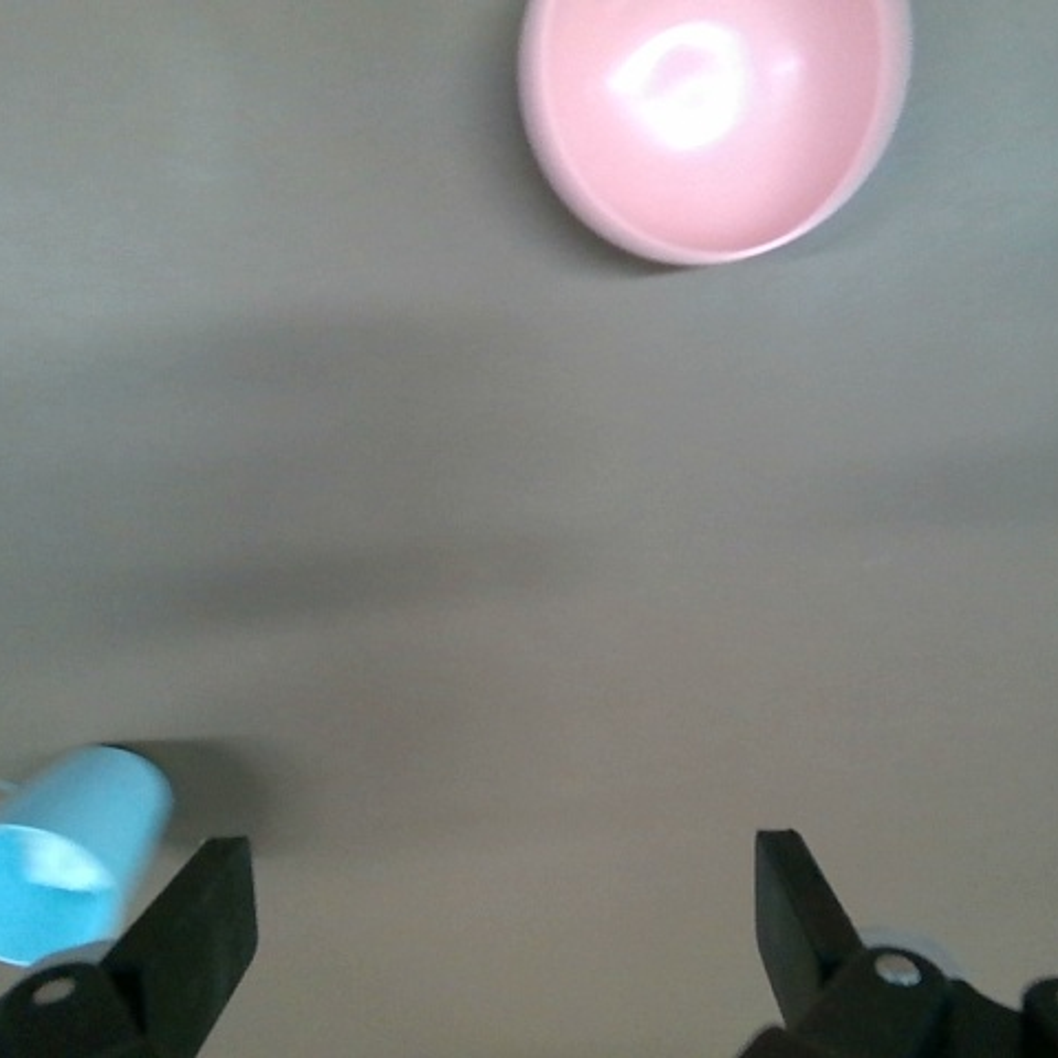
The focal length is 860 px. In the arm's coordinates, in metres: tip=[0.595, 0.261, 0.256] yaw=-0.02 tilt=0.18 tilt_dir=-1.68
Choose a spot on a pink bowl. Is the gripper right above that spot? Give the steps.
Pink bowl: pixel (699, 131)
Going straight down, the gripper lands at: (545, 500)
Error right in the picture ~ 0.067 m
Error up in the picture ~ 0.160 m
Picture right, in the arm's axes = (cos(yaw), sin(yaw)) = (cos(-0.02), sin(-0.02)) = (1.000, -0.020)
Picture up, in the arm's axes = (-sin(yaw), cos(yaw)) = (0.020, 1.000)
Move = error right * picture right + error up * picture up = 0.067 * (1.000, -0.020) + 0.160 * (0.020, 1.000) = (0.070, 0.159) m
Target = tip + move = (0.595, 0.261) + (0.070, 0.159) = (0.665, 0.420) m
Length of the move = sqrt(0.070**2 + 0.159**2) = 0.174 m
Lined up (within 0.02 m)? 0.174 >= 0.02, so no
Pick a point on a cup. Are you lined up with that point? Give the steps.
Cup: pixel (38, 880)
Going straight down, the gripper lands at: (545, 500)
Error right in the picture ~ -0.241 m
Error up in the picture ~ -0.168 m
Picture right, in the arm's axes = (cos(yaw), sin(yaw)) = (cos(-0.02), sin(-0.02)) = (1.000, -0.020)
Picture up, in the arm's axes = (-sin(yaw), cos(yaw)) = (0.020, 1.000)
Move = error right * picture right + error up * picture up = -0.241 * (1.000, -0.020) + (-0.168) * (0.020, 1.000) = (-0.244, -0.163) m
Target = tip + move = (0.595, 0.261) + (-0.244, -0.163) = (0.351, 0.098) m
Length of the move = sqrt((-0.244)**2 + (-0.163)**2) = 0.293 m
Lined up (within 0.02 m)? 0.293 >= 0.02, so no
